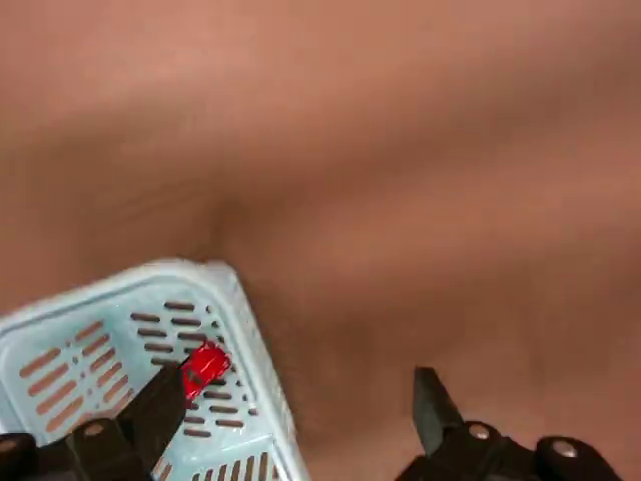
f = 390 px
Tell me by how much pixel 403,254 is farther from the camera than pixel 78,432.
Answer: 0.391 m.
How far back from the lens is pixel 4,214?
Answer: 0.460 m.
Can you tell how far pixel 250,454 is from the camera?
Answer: 0.487 m.
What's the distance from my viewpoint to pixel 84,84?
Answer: 0.443 m.
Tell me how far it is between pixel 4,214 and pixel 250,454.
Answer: 0.418 m.
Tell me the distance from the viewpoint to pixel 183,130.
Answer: 0.455 m.
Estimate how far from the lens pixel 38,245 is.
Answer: 0.467 m.
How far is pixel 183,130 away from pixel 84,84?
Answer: 0.122 m.
